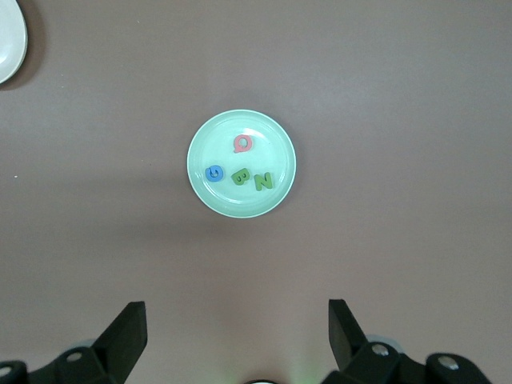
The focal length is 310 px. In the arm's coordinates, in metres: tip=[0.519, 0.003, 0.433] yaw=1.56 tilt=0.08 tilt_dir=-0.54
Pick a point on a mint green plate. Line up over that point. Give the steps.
Mint green plate: at (241, 159)
Where the gripper would land: (259, 181)
Gap right in the image ≈ -0.033 m
Gap up in the image ≈ 0.043 m
Image right, in the arm's axes = (cos(yaw), sin(yaw)) = (cos(1.56), sin(1.56)) = (0.011, 1.000)
Image up, in the arm's axes = (-sin(yaw), cos(yaw)) = (-1.000, 0.011)
Move = gap right × image right + gap up × image up = -0.033 × (0.011, 1.000) + 0.043 × (-1.000, 0.011) = (-0.043, -0.033) m
New position = tip + move = (0.519, 0.003) + (-0.043, -0.033) = (0.476, -0.030) m
Distance to move = √((-0.043)² + (-0.033)²) = 0.054 m
Already lined up (within 0.02 m)? 0.054 ≥ 0.02, so no
